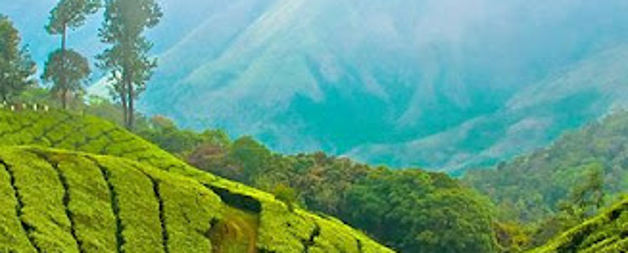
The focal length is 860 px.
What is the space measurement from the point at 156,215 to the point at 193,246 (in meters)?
3.01

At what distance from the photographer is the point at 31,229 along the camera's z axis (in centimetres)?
3954

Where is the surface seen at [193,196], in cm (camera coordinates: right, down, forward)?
(-768, 444, 5378)

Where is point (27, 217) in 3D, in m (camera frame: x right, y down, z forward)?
(-13.85, 4.42, 40.51)

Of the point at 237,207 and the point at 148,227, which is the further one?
the point at 237,207

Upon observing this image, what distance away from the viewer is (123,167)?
173ft

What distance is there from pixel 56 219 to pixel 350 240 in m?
23.5

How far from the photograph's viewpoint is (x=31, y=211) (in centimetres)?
4144

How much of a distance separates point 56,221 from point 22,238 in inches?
161

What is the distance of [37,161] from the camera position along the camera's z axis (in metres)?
48.2

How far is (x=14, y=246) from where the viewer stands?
36.8 metres

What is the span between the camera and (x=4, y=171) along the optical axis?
44.6 m

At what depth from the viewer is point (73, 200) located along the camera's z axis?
45538mm

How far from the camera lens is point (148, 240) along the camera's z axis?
150 ft

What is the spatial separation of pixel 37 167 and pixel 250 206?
51.7 feet

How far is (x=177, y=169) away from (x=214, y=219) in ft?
69.9

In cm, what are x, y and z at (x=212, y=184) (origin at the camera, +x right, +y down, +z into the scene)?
(-735, 422, 6124)

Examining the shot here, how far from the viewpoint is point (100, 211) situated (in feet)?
151

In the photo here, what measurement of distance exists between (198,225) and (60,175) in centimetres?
861
